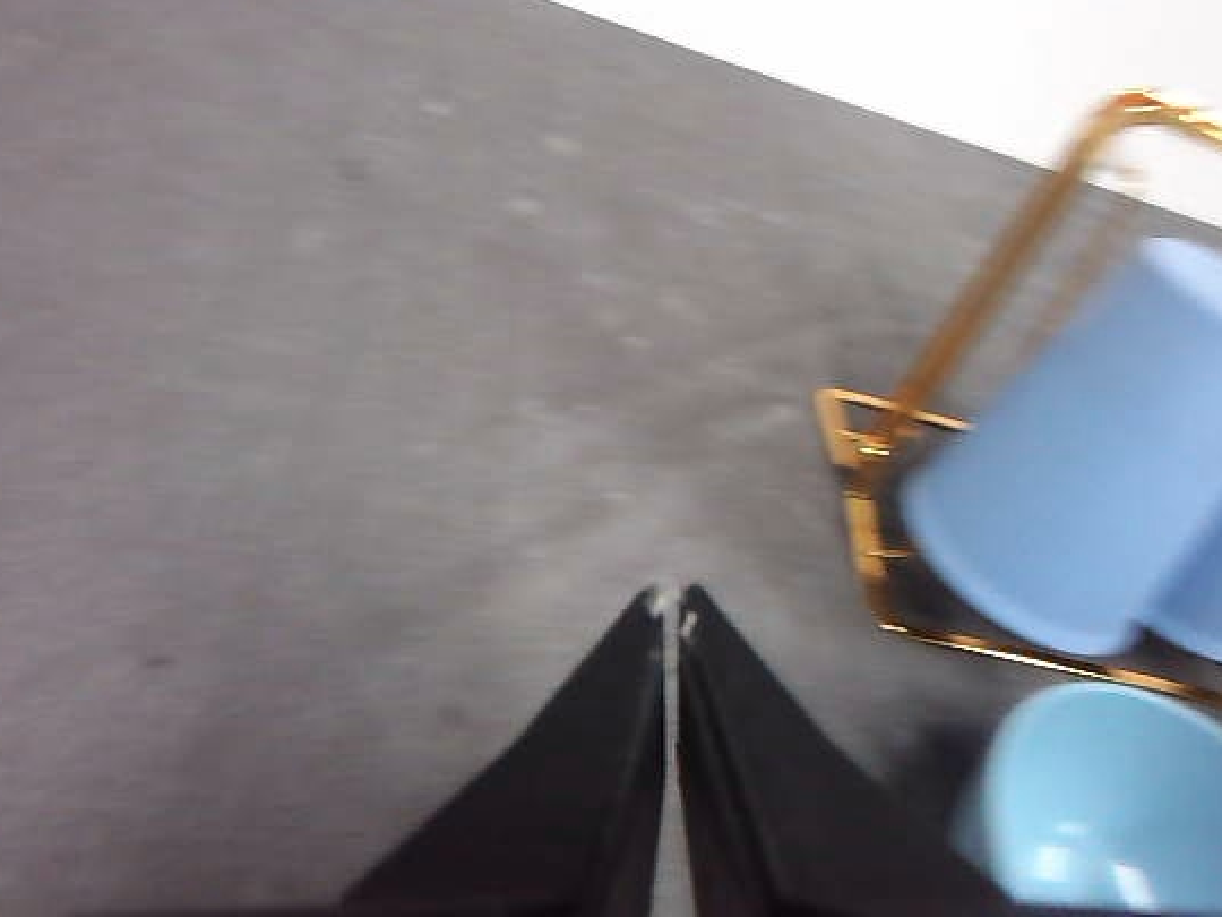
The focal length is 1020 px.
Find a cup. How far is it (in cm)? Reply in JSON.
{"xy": [1057, 515], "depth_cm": 30.0}
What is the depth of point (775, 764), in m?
0.082
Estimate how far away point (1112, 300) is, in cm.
29.6
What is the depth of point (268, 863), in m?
0.231
